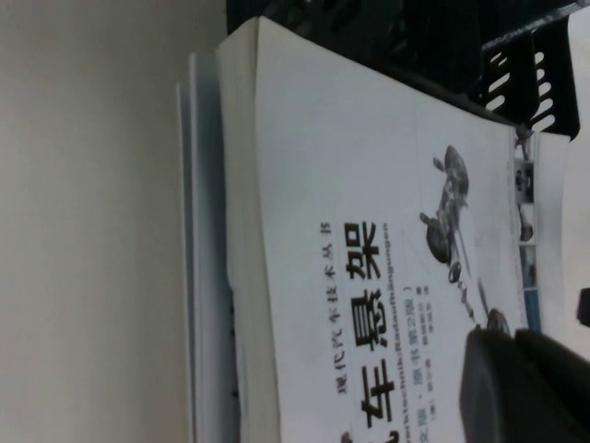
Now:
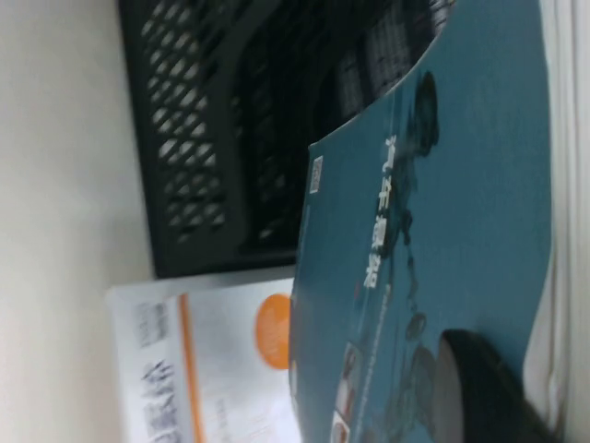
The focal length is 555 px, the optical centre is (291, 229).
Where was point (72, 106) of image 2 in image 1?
out of view
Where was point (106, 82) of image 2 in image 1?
out of view
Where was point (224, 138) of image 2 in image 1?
out of view
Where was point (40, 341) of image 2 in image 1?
[103, 157]
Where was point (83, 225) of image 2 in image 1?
[176, 38]
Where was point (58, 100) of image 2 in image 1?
out of view
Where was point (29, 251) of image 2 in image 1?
[107, 42]
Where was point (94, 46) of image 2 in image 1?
out of view
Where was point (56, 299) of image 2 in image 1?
[131, 114]
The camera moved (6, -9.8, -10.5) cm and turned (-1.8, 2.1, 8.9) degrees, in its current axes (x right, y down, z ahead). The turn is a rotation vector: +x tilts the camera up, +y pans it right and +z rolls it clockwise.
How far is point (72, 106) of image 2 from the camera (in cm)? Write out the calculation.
Same point in image 1: out of view, so can't triangulate
Depth by eye ≈ 41.9 cm
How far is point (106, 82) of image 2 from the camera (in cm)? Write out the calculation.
Same point in image 1: out of view, so can't triangulate
Depth by eye ≈ 44.6 cm
